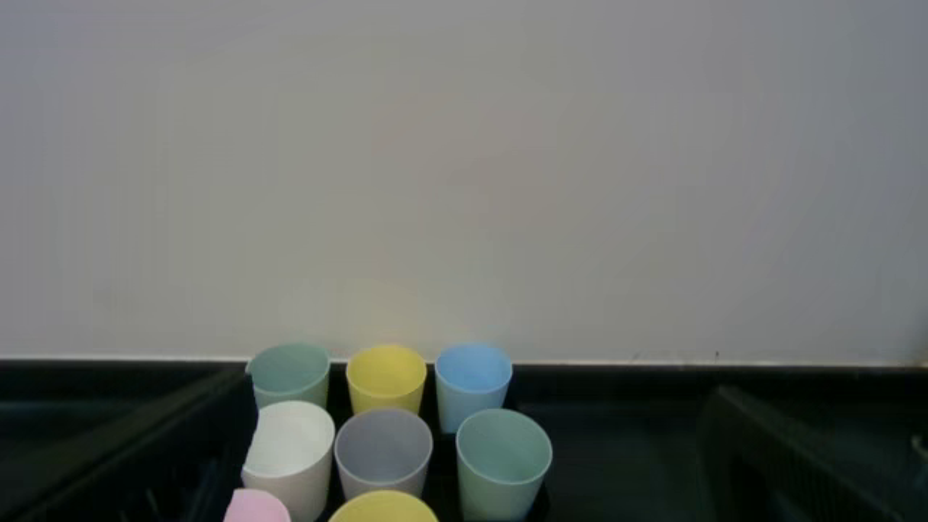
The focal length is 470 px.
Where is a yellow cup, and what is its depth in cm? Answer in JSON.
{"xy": [387, 367], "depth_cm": 46.3}
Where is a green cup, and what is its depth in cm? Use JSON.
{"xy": [503, 442], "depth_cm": 40.1}
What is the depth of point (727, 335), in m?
0.539
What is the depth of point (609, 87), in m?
0.414
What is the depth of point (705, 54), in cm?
41.0
